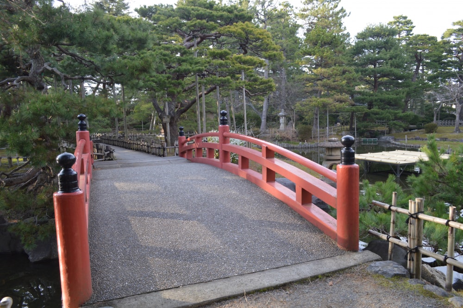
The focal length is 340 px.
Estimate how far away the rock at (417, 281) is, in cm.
328.7
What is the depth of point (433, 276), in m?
3.977
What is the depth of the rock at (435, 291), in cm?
308.6
